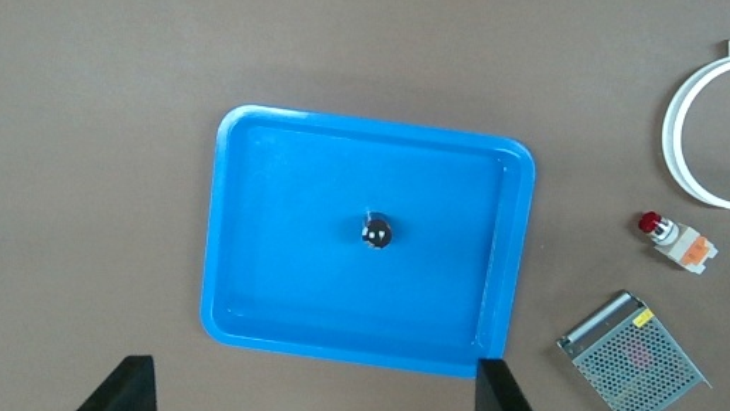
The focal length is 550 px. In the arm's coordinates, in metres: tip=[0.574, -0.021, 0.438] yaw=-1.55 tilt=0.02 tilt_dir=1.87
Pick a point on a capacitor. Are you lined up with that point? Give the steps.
Capacitor: at (377, 233)
Going straight down, the gripper lands at: (347, 200)
Error right in the picture ~ 0.030 m
Error up in the picture ~ -0.027 m
Picture right, in the arm's axes = (cos(yaw), sin(yaw)) = (cos(-1.55), sin(-1.55)) = (0.021, -1.000)
Picture up, in the arm's axes = (-sin(yaw), cos(yaw)) = (1.000, 0.021)
Move = error right * picture right + error up * picture up = 0.030 * (0.021, -1.000) + (-0.027) * (1.000, 0.021) = (-0.026, -0.031) m
Goal = tip + move = (0.574, -0.021) + (-0.026, -0.031) = (0.548, -0.052) m
Length of the move = sqrt((-0.026)**2 + (-0.031)**2) = 0.040 m
Lined up (within 0.02 m)? 0.040 >= 0.02, so no
